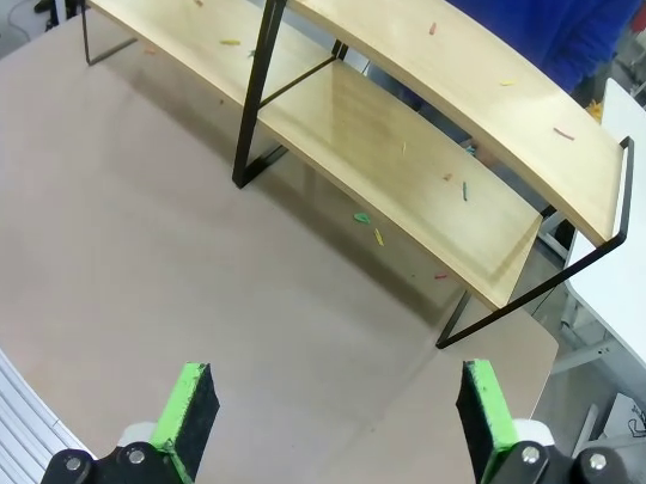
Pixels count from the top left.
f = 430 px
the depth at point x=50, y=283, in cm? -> Approximately 51.5cm
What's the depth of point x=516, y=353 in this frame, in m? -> Approximately 0.659m
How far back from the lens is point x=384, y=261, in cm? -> Approximately 67.3cm
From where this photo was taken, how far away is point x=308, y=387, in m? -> Approximately 0.550m
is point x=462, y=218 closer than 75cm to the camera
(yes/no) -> Yes
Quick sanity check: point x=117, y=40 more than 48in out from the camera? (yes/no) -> No
